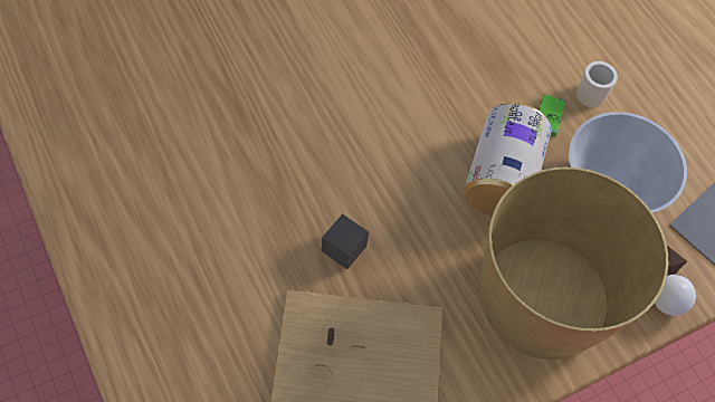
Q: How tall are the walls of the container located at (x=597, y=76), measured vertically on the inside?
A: 4 cm.
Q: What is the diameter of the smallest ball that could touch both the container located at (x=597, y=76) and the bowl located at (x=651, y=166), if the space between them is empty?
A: 5 cm.
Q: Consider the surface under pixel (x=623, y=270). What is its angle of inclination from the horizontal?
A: 82 degrees.
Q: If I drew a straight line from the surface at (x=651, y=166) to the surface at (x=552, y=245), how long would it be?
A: 15 cm.
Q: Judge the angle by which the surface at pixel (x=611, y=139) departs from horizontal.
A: 63 degrees.
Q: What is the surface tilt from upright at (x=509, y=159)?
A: 88 degrees.
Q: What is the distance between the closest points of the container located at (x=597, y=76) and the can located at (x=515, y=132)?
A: 8 cm.
